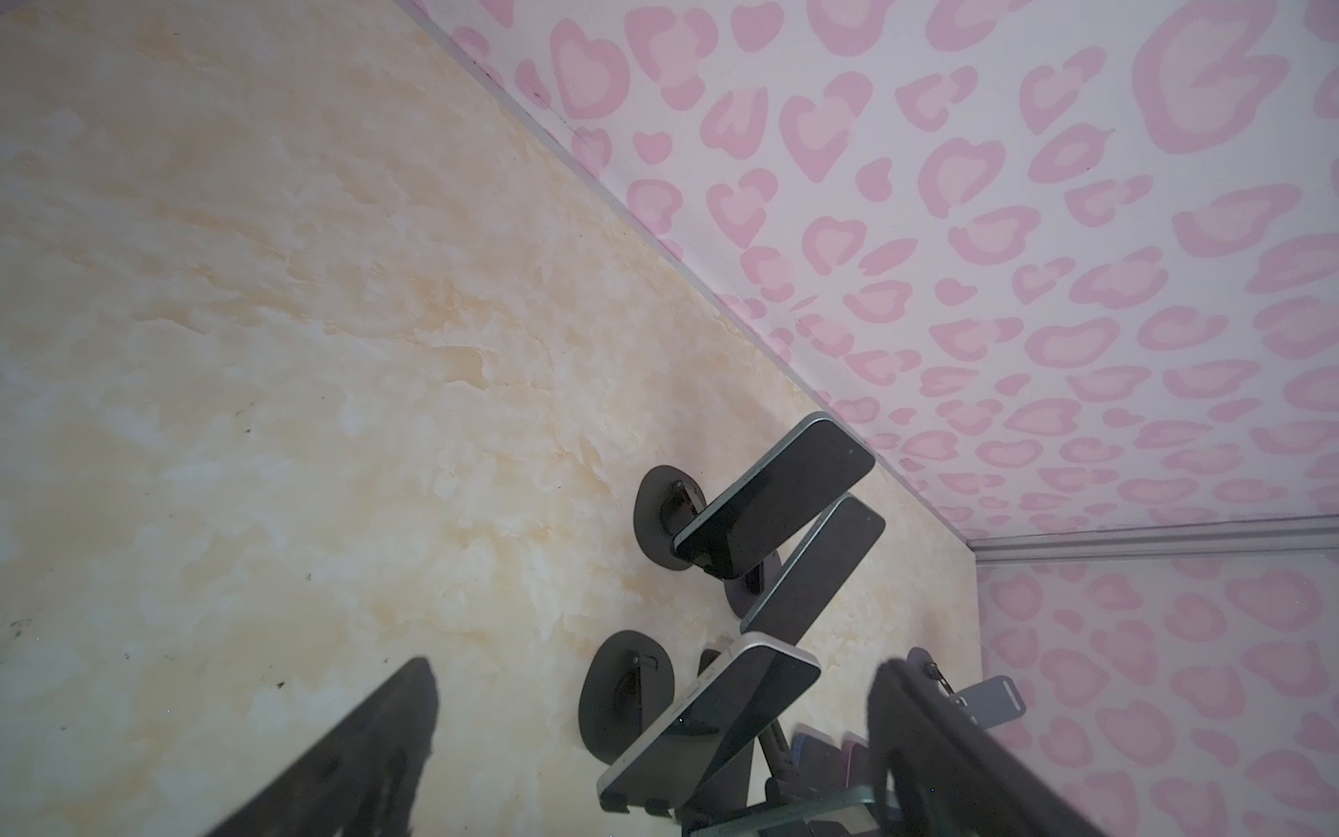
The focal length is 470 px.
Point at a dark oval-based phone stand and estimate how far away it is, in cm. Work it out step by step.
Pixel: (671, 501)
Edges: (657, 564), (677, 469)
Span in the image = √((677 − 657)² + (564 − 469)²) = 97 px
Actual span ≈ 8.0 cm
Distance = focal length × actual span ÷ span in the image = 470 × 8.0 ÷ 97 = 38.8 cm
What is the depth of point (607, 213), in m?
0.457
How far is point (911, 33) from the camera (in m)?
0.329
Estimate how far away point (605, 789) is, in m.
0.281
